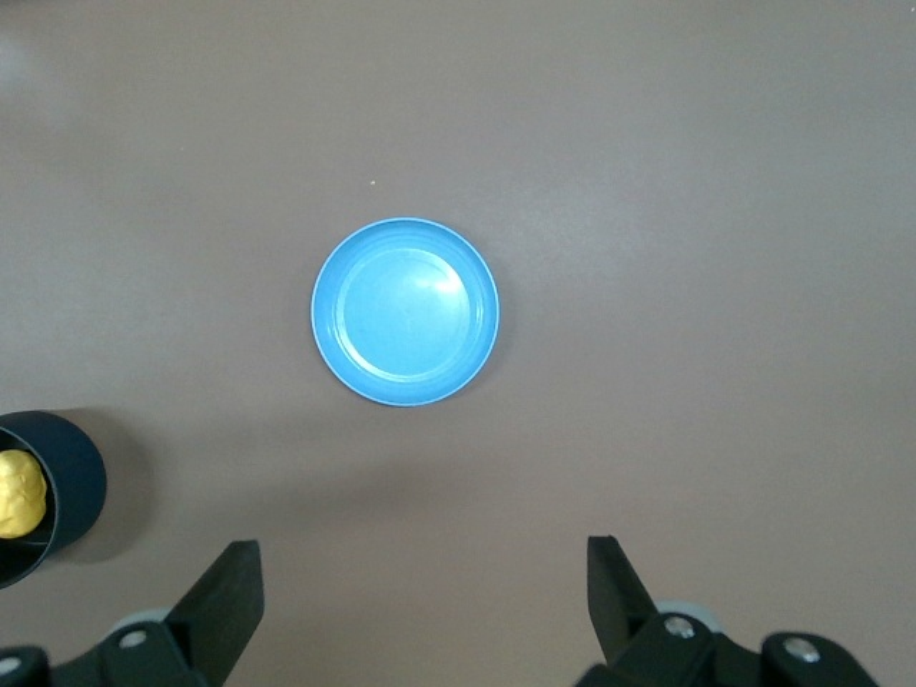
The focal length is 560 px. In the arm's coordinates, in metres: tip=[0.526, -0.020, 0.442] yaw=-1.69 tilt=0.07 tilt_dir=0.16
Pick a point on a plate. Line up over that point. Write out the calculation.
Plate: pixel (405, 301)
Spot straight below the gripper: (455, 381)
Gap right in the picture ≈ -0.052 m
Gap up in the picture ≈ 0.085 m
Picture right, in the arm's axes = (cos(yaw), sin(yaw)) = (cos(-1.69), sin(-1.69)) = (-0.119, -0.993)
Picture up, in the arm's axes = (-sin(yaw), cos(yaw)) = (0.993, -0.119)
Move = gap right × picture right + gap up × picture up = -0.052 × (-0.119, -0.993) + 0.085 × (0.993, -0.119) = (0.091, 0.042) m
New position = tip + move = (0.526, -0.020) + (0.091, 0.042) = (0.617, 0.022) m
Length of the move = √(0.091² + 0.042²) = 0.100 m
Lined up before moving (within 0.02 m)? 0.100 ≥ 0.02, so no
